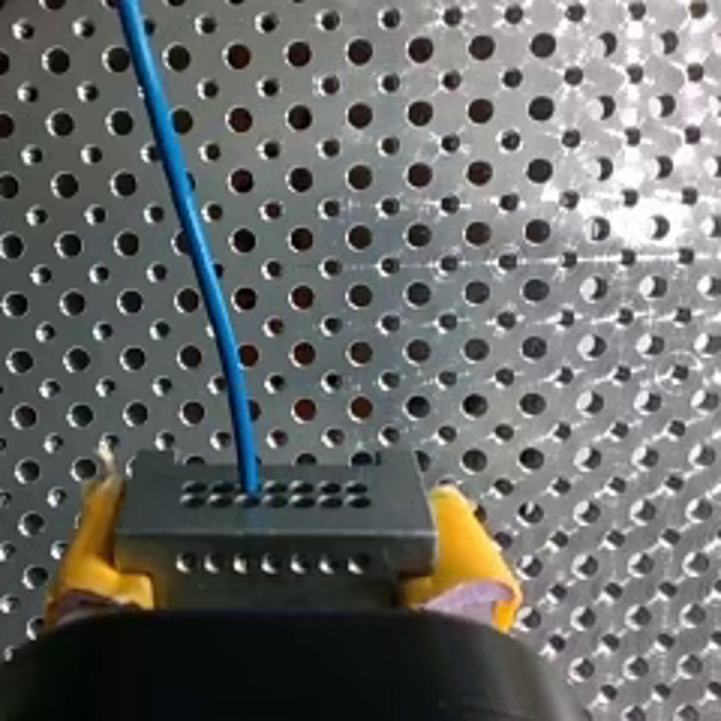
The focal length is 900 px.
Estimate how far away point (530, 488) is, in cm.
32.5
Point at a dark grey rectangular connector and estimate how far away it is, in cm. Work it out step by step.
Position in the image: (313, 545)
Endpoints: (118, 531), (434, 531)
Span in the image = 434 − 118 = 316 px
Real span ≈ 4.0 cm
Distance from the camera = focal length × real span ÷ span in the image = 900 × 4.0 ÷ 316 = 11.4 cm
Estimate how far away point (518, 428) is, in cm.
32.1
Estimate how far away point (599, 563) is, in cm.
33.0
